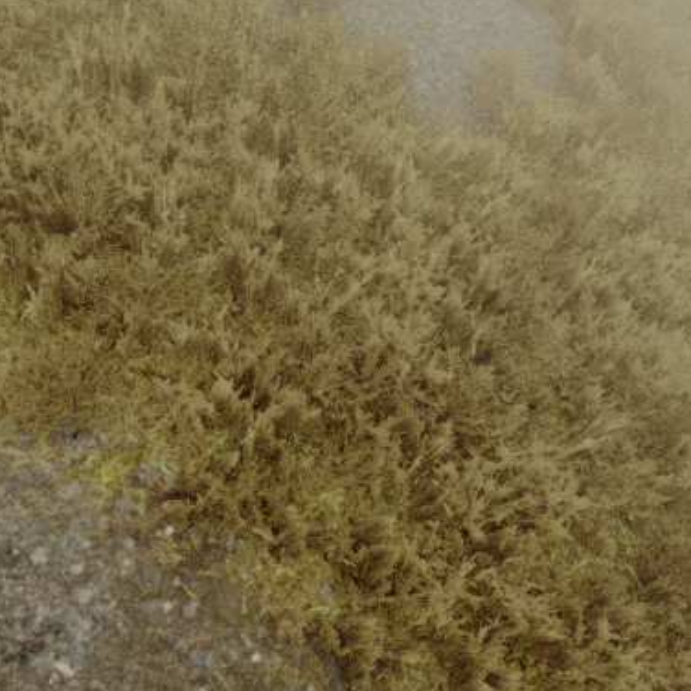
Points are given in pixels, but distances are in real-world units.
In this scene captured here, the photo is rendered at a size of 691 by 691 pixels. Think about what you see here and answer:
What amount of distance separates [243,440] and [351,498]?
2.46 ft

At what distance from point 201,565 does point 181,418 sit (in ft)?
2.45

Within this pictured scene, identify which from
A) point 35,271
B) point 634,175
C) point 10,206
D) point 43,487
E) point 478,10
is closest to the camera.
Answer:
point 43,487

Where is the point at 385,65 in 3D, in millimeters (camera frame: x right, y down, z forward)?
(295, -2186, 4930)

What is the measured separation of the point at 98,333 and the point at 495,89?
14.1 feet

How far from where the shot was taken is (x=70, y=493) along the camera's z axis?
267cm

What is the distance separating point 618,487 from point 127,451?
2.87 m

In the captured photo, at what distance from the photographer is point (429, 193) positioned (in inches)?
170

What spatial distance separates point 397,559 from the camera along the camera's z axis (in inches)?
114

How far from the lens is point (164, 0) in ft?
14.3

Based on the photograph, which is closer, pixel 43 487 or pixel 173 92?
pixel 43 487

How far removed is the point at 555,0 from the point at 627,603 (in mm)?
7062

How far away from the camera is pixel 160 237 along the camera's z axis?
3.30 metres

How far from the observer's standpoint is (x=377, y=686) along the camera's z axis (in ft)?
8.86

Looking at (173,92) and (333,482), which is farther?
(173,92)

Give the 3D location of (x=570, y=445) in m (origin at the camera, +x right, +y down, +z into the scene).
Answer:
(1.46, 0.67, 3.87)

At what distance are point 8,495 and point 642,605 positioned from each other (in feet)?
11.0

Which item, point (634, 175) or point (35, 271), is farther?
point (634, 175)

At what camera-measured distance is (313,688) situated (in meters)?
2.59

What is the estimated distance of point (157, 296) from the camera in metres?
3.08

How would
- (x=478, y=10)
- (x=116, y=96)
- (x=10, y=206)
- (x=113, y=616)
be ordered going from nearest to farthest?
(x=113, y=616), (x=10, y=206), (x=116, y=96), (x=478, y=10)

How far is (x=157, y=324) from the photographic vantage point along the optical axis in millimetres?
3110

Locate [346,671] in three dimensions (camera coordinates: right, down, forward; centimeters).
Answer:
(0, 157, 268)
